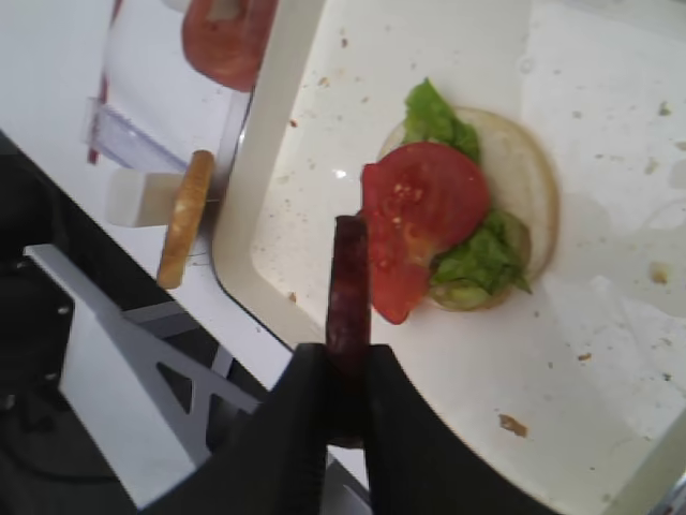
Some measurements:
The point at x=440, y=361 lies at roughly ten inches from the camera.
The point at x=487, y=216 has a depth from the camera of eight inches.
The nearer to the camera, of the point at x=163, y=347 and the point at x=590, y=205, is the point at x=590, y=205.
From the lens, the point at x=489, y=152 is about nine inches away.
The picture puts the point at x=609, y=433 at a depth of nine inches.
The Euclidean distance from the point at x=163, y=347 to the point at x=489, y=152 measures fourteen inches.
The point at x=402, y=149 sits nine inches from the camera.
